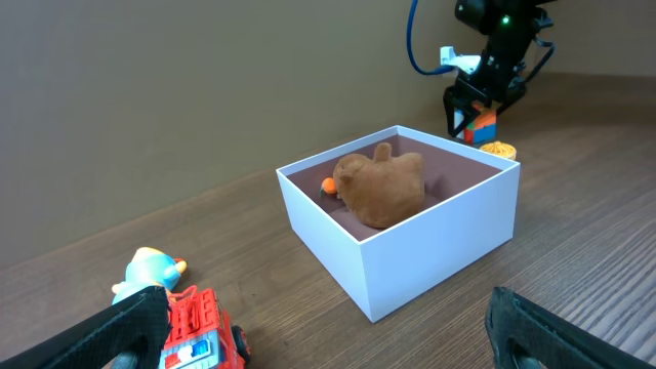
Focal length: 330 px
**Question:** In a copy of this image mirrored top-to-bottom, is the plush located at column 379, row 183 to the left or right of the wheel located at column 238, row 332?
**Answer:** right

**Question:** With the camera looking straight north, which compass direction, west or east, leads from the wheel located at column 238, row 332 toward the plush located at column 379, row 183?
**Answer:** east

